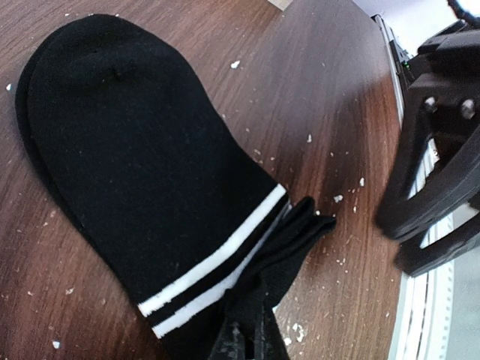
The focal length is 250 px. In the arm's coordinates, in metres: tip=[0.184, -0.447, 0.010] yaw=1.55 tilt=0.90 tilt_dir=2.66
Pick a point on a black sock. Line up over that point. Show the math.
Black sock: pixel (130, 146)
Where the gripper would land: (241, 313)
Gap right in the image ≈ -0.053 m
Gap up in the image ≈ 0.063 m
Image right, in the arm's axes = (cos(yaw), sin(yaw)) = (cos(1.55), sin(1.55)) = (0.021, 1.000)
Image up, in the arm's axes = (-sin(yaw), cos(yaw)) = (-1.000, 0.021)
Move = gap right × image right + gap up × image up = -0.053 × (0.021, 1.000) + 0.063 × (-1.000, 0.021) = (-0.064, -0.052) m
Goal = tip + move = (0.184, -0.447) + (-0.064, -0.052) = (0.120, -0.499) m
Length of the move = √((-0.064)² + (-0.052)²) = 0.082 m
Lined up to begin with (within 0.02 m)? 0.082 ≥ 0.02, so no
